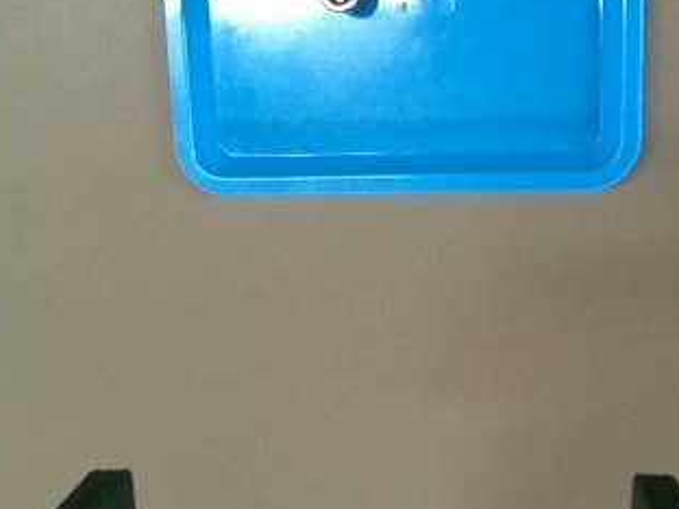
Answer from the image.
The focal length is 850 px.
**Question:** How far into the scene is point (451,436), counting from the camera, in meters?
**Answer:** 0.670m or so.

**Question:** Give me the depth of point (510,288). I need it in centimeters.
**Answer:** 63.2cm or so.

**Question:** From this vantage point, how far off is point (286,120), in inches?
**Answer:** It's roughly 24.8in from the lens.

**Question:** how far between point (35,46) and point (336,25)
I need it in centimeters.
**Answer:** Approximately 22.8cm.

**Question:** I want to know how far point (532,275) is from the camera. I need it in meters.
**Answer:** Somewhere near 0.627m.

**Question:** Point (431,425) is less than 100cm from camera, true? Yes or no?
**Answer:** yes

